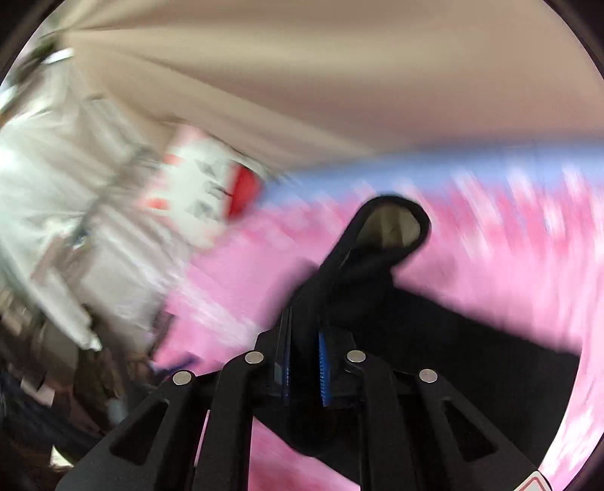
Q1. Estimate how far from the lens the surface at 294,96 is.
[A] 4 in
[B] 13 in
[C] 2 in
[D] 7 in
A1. [B]

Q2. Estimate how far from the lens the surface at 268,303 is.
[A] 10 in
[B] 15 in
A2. [B]

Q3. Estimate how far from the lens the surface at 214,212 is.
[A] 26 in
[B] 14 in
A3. [A]

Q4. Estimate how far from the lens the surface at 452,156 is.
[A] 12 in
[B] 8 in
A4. [A]

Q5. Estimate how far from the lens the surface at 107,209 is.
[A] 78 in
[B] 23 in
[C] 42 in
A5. [B]

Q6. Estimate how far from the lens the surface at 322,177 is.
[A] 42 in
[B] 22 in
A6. [B]

